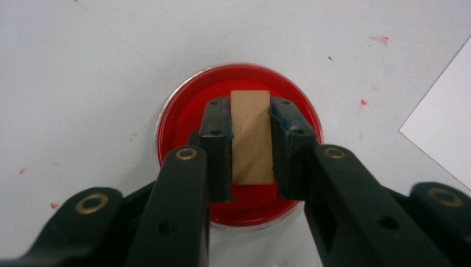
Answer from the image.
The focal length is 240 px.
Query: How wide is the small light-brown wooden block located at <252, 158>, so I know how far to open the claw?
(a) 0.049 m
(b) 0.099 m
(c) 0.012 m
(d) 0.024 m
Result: (c)
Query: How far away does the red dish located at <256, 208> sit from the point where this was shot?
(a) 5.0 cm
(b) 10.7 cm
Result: (b)
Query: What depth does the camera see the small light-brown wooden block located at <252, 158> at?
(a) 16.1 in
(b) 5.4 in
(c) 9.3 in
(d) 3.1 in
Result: (d)
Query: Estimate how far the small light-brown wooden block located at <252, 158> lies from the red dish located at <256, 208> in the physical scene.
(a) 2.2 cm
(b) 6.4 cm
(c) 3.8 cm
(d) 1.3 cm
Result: (c)
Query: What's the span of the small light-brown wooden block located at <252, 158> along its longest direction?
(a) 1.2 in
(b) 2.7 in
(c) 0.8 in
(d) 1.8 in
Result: (a)
